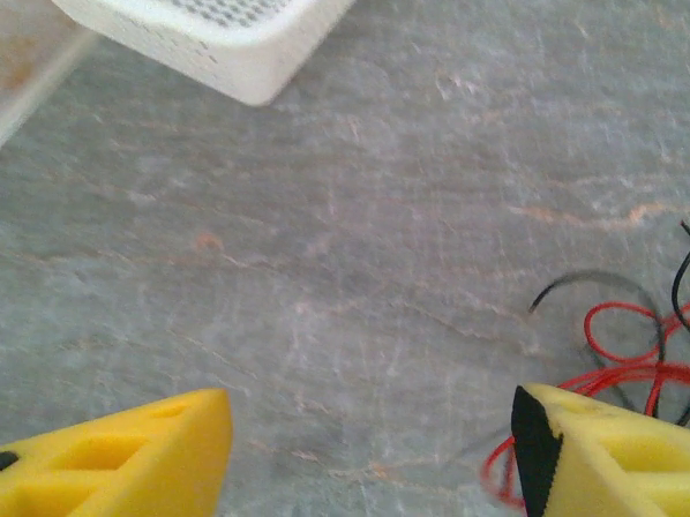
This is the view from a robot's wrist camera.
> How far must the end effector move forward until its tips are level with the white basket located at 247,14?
Around 361 mm.
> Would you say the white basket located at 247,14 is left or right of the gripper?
Left.
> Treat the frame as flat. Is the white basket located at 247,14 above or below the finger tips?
Above.
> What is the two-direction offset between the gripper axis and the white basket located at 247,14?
Left: 106 mm and up: 79 mm.
